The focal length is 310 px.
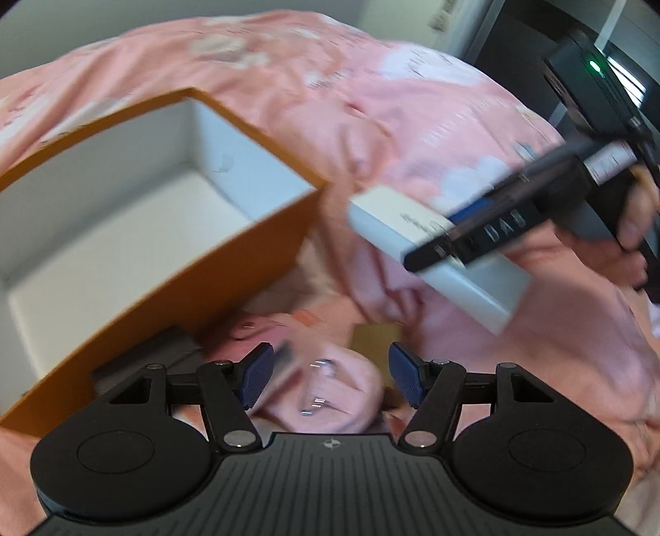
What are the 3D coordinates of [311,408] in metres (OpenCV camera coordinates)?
(-0.012, 0.083, 0.181)

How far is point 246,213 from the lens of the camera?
0.300 metres

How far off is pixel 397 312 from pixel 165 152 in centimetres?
29.3

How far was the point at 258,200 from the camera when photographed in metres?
0.281

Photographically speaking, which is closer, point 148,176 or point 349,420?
point 349,420

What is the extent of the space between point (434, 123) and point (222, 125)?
0.213m

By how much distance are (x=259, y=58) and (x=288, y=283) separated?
1.705 feet

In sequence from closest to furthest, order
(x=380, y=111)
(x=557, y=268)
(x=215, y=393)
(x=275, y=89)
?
(x=215, y=393) < (x=557, y=268) < (x=380, y=111) < (x=275, y=89)

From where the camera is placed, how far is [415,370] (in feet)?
0.326

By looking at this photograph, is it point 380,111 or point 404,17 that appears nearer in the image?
point 380,111

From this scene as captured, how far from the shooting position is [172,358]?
0.501 ft

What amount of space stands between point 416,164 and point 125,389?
28.6 centimetres

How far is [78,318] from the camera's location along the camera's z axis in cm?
19.2

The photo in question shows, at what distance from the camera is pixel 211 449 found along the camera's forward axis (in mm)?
56

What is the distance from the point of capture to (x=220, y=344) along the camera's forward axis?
206mm

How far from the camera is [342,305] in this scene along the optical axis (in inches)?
10.70

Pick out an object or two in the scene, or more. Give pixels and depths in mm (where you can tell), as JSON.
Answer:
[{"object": "metal key ring", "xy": [322, 384]}, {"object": "orange box", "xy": [173, 289], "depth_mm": 150}, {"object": "glasses case", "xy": [396, 231]}, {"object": "tan card", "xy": [375, 342], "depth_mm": 236}]

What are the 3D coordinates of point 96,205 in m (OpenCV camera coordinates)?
(-0.247, -0.074, 0.249)
